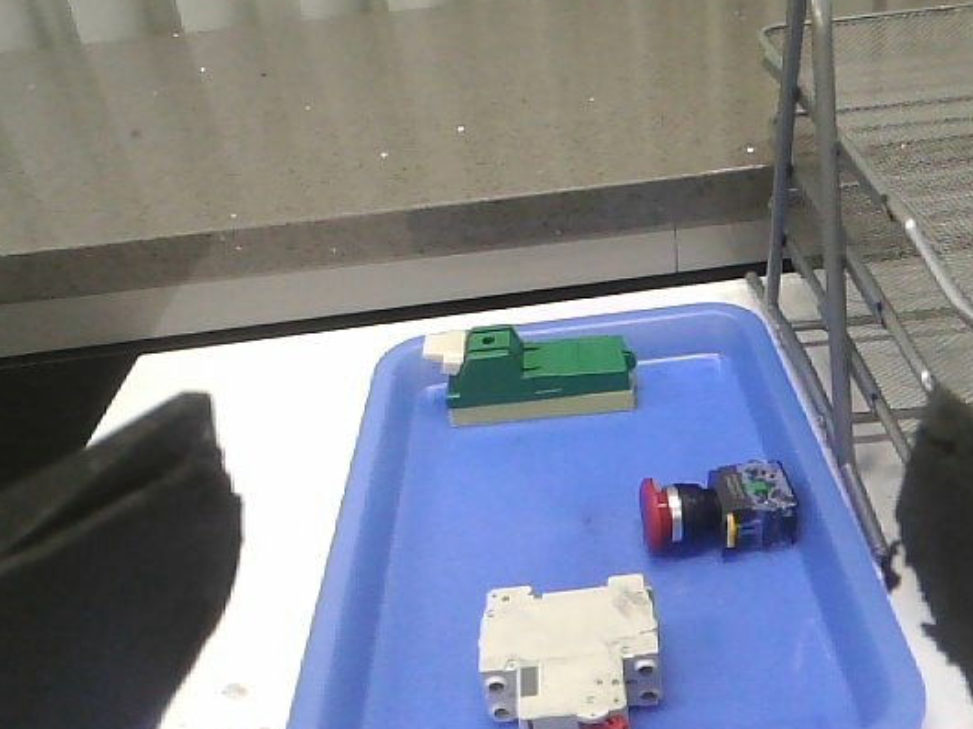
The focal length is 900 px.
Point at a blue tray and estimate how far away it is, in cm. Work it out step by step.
Position in the image: (781, 641)
Edges: (339, 522), (854, 522)
Apparent size = 854 - 339 = 515 px
True size: about 26.2 cm
Depth = focal length * true size / apparent size = 900 * 26.2 / 515 = 45.8 cm
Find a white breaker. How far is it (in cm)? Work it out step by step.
Position in the image: (568, 658)
Edges: (481, 673), (658, 654)
Apparent size = sqrt((658 - 481)^2 + (673 - 654)^2) = 178 px
True size: about 7.4 cm
Depth = focal length * true size / apparent size = 900 * 7.4 / 178 = 37.4 cm
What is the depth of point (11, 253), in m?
0.645
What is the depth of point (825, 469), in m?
0.471
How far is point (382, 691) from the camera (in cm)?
41.2
